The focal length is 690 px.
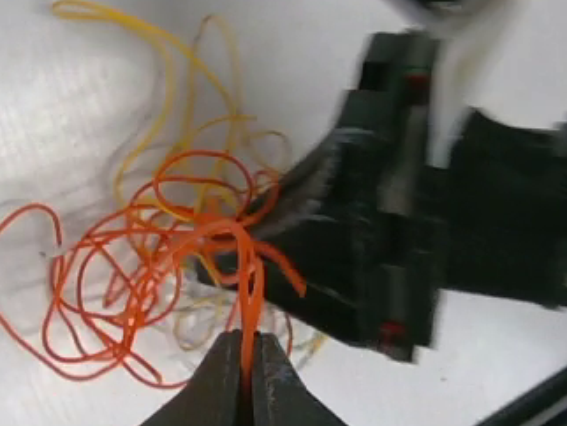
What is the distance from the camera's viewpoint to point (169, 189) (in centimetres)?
29.1

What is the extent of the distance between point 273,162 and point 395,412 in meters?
0.159

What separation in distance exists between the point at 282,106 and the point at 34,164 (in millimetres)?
112

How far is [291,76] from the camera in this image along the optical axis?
315mm

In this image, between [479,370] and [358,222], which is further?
[479,370]

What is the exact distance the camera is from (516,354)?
1.373ft

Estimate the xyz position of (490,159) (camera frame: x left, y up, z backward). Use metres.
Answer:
(-0.062, 0.016, -0.211)

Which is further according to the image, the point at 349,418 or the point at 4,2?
the point at 349,418

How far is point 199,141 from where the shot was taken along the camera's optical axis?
296mm

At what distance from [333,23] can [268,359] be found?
0.762 feet

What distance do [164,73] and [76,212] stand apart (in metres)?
0.067

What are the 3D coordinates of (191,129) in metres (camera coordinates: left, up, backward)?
(0.039, 0.035, -0.294)

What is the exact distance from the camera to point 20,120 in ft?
0.848

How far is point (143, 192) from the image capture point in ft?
0.939

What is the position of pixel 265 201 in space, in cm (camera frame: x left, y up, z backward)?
(0.7, 0.4, -26.9)

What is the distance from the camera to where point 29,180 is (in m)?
0.263

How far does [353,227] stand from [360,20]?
143mm

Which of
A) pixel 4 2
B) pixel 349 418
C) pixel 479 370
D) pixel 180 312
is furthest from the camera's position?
pixel 479 370

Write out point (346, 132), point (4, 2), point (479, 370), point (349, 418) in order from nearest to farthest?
point (346, 132)
point (4, 2)
point (349, 418)
point (479, 370)

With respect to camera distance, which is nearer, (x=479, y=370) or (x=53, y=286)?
(x=53, y=286)

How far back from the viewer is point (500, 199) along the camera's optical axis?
208 millimetres

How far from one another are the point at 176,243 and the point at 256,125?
0.064 metres

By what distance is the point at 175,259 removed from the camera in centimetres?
29.1
